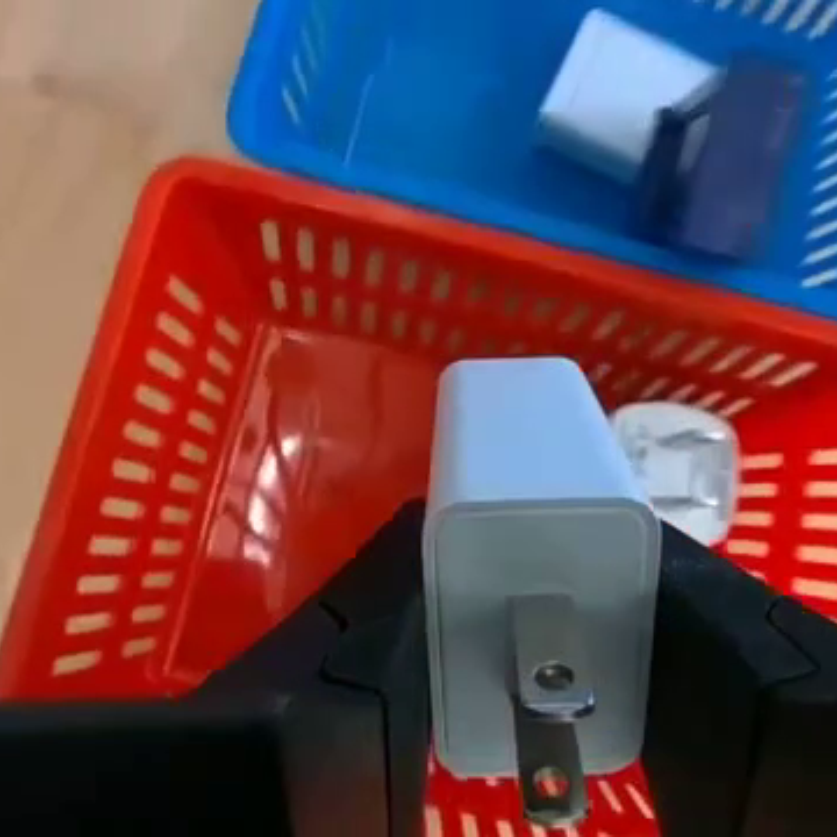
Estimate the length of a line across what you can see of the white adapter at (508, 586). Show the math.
Actual size ≈ 2.5 cm
Edges: (423, 581), (655, 597)
Size in the image = √((655 − 423)² + (597 − 581)²) = 233 px
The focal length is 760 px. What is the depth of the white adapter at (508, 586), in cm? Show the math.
Depth = focal length × actual size / size in the image = 760 × 2.5 / 233 = 8.2 cm
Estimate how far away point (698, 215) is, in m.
0.134
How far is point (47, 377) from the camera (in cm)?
18.1
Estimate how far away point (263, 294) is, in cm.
17.2
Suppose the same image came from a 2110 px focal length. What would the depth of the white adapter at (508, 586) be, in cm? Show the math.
Depth = focal length × actual size / size in the image = 2110 × 2.5 / 233 = 22.6 cm
